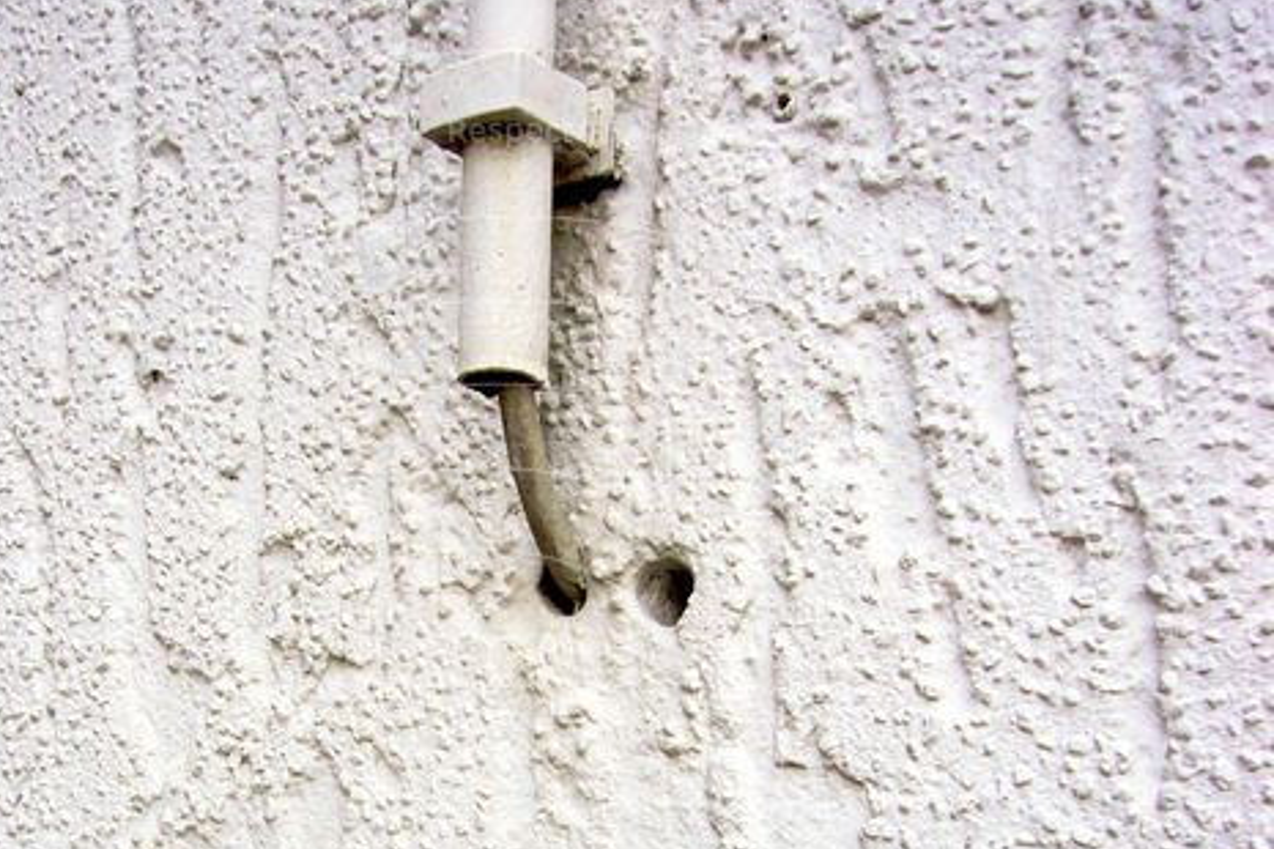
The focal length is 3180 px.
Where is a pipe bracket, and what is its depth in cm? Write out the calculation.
Location: (521, 113)
Edges: (426, 86), (615, 141)
Span in the image = sqrt((615 - 426)^2 + (141 - 86)^2) = 197 px
Real span ≈ 5.4 cm
Distance = focal length * real span / span in the image = 3180 * 5.4 / 197 = 87.2 cm
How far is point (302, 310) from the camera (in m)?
0.97
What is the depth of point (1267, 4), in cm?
79.0
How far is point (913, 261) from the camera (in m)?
0.84
